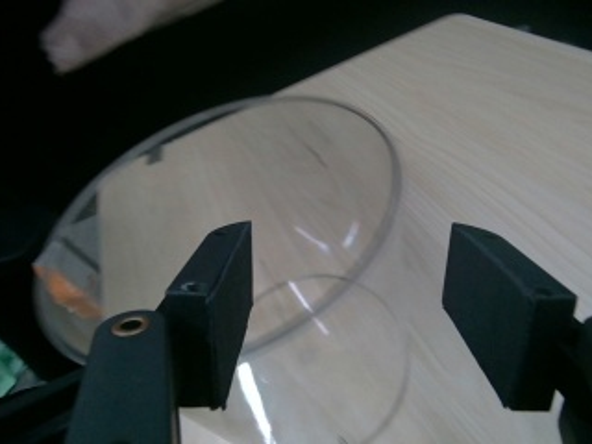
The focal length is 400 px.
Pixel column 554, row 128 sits 380 mm from the camera.
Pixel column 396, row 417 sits 242 mm from the camera.
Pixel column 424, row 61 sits 540 mm from the camera.
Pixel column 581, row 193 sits 318 mm from the camera.
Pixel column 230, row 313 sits 87 mm from the camera.
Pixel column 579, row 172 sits 333 mm from the camera.
